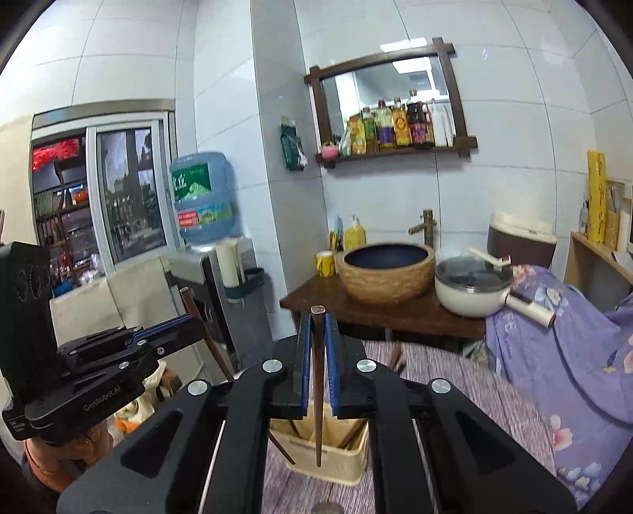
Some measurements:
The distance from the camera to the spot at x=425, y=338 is 731 mm.
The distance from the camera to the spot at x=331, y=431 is 303 mm.
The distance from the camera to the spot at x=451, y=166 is 890 mm.
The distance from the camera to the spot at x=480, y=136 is 769 mm.
